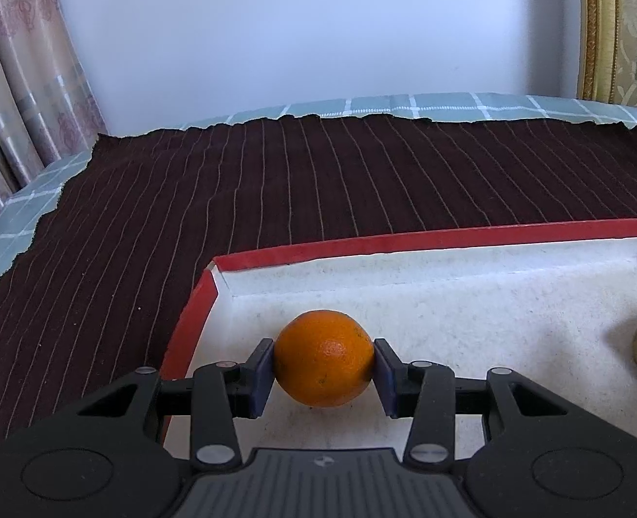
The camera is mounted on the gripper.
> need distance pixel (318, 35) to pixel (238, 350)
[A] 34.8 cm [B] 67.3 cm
B
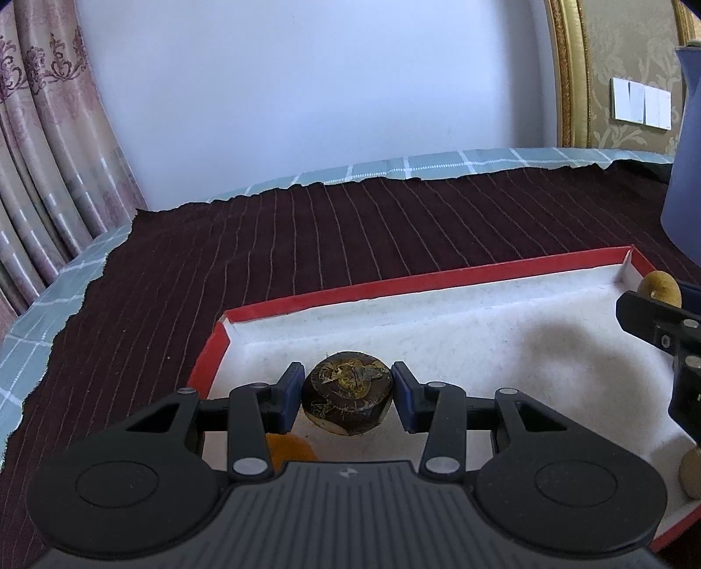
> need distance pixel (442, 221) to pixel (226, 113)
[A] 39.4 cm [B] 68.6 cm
B
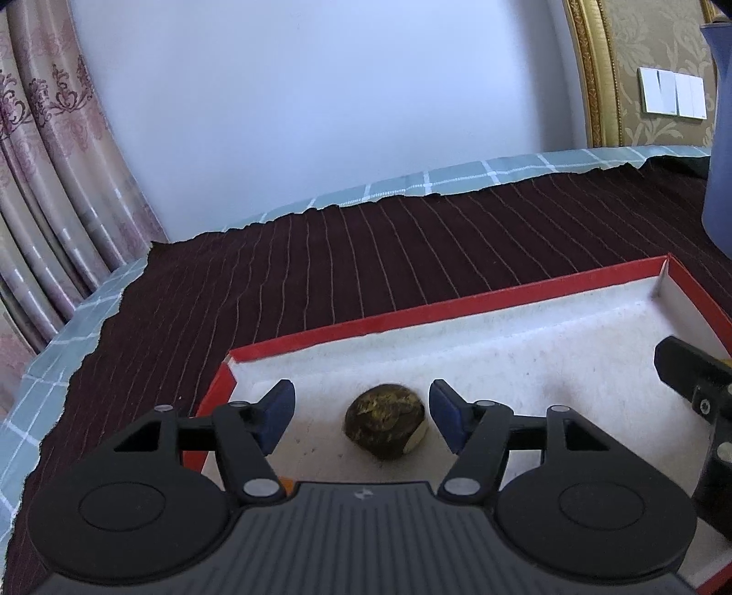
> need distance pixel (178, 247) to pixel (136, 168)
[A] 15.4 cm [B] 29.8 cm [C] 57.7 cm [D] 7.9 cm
C
